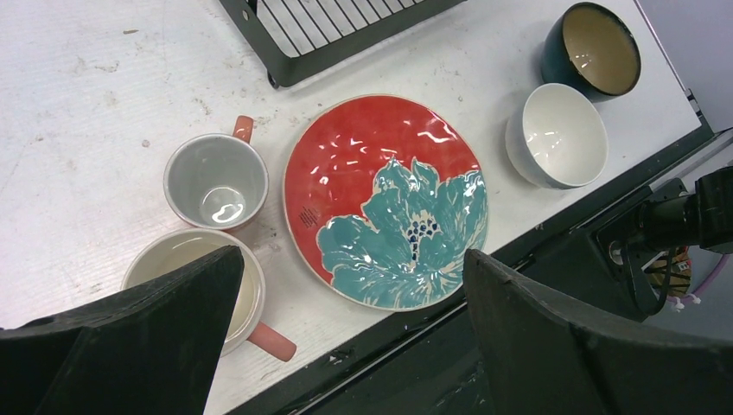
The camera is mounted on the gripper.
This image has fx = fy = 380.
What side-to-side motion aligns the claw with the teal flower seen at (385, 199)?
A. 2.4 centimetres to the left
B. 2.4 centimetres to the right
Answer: B. 2.4 centimetres to the right
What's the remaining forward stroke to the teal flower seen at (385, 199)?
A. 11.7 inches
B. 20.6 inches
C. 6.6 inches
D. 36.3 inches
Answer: C. 6.6 inches
